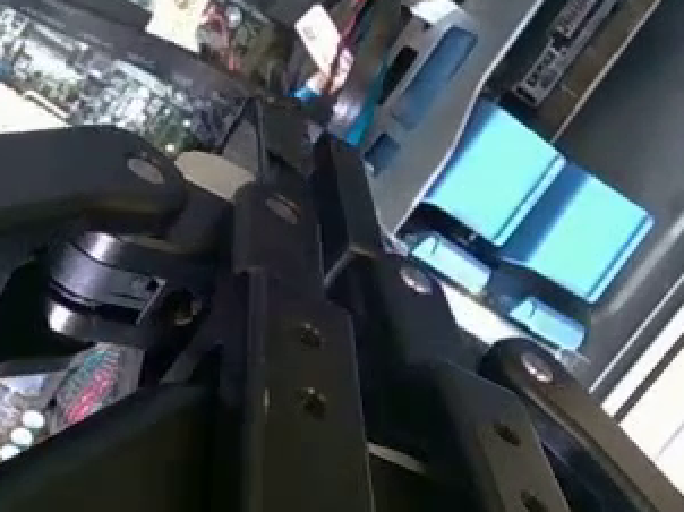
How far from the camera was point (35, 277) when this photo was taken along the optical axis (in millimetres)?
102

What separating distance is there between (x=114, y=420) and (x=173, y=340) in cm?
3.0

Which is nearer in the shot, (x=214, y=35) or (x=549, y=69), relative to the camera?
(x=549, y=69)

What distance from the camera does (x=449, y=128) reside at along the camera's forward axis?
0.693ft

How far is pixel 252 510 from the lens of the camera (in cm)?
6.9

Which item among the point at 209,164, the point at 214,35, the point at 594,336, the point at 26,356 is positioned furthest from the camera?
the point at 214,35

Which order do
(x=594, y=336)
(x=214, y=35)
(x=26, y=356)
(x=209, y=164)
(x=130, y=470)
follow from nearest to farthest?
(x=130, y=470) < (x=26, y=356) < (x=209, y=164) < (x=594, y=336) < (x=214, y=35)

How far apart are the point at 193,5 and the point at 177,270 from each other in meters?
0.218

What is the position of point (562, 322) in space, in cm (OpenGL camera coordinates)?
(5.3, -1.6, -22.3)

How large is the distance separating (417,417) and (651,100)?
7.95 inches

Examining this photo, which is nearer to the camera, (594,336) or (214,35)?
(594,336)

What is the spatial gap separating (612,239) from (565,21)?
5.4 centimetres

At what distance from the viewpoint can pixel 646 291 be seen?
0.768ft

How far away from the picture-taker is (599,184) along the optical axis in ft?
0.711

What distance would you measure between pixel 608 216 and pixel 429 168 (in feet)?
0.150

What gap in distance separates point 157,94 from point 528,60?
153 millimetres

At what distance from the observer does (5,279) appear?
9.5 cm

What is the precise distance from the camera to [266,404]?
0.081 m

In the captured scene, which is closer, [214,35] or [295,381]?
[295,381]

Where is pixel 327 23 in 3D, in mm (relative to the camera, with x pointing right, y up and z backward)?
(-5, 71, -271)

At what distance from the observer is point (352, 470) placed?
0.260 feet

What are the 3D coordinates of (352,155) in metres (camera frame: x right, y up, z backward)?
(0.002, 0.017, -0.152)

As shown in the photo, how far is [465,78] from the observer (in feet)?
0.717
